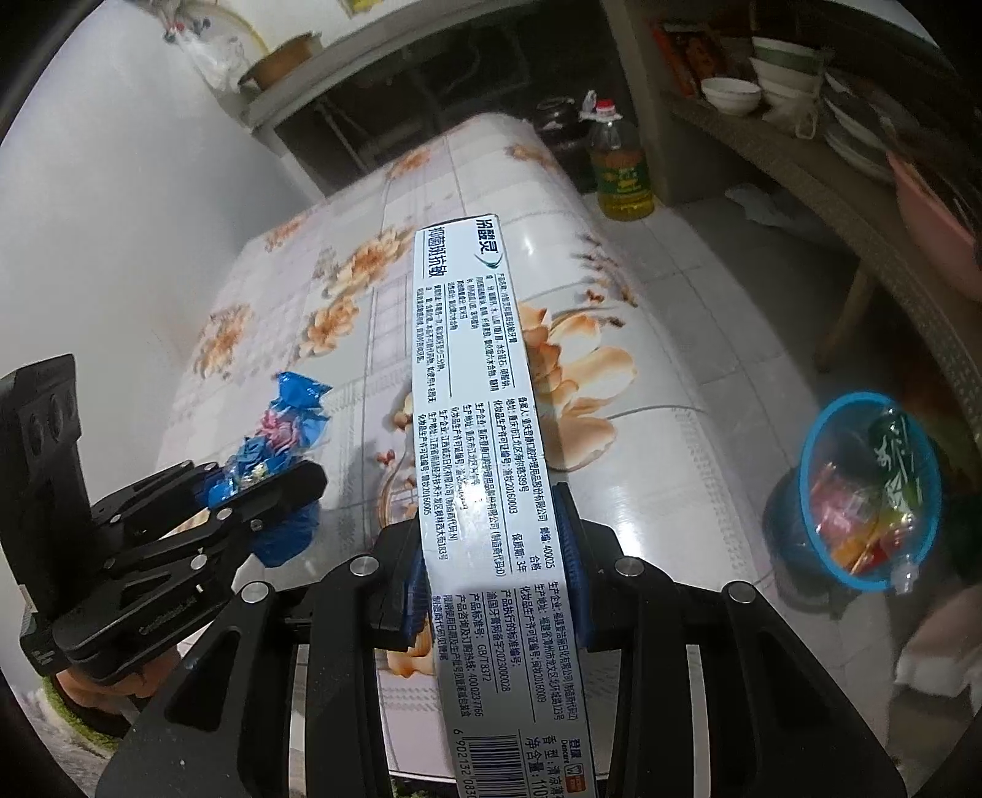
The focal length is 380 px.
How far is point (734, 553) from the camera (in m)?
0.13
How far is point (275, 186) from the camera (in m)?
0.81
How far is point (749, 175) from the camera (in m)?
0.76
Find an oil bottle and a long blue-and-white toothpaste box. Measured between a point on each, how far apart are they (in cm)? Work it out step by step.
Oil bottle: at (617, 166), depth ≈ 77.8 cm
Long blue-and-white toothpaste box: at (473, 442), depth ≈ 9.5 cm
Offset across the image ≈ 67.2 cm
Depth offset = 77.8 − 9.5 = 68.3 cm
Total distance = √(offset across the image² + depth offset²) = √(67.2² + 68.3²) = 95.8 cm
